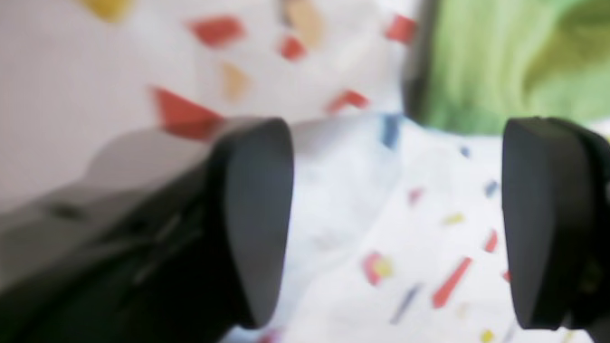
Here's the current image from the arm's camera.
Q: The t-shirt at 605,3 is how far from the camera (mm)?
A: Approx. 152 mm
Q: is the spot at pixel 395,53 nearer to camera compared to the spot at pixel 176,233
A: No
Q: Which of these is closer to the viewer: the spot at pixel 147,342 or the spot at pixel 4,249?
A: The spot at pixel 147,342
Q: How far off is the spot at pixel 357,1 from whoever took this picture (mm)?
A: Approx. 116 mm
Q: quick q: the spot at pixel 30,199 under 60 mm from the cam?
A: No
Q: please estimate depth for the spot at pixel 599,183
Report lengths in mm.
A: Approx. 76 mm
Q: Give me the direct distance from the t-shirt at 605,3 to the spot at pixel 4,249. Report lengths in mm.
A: Approx. 178 mm
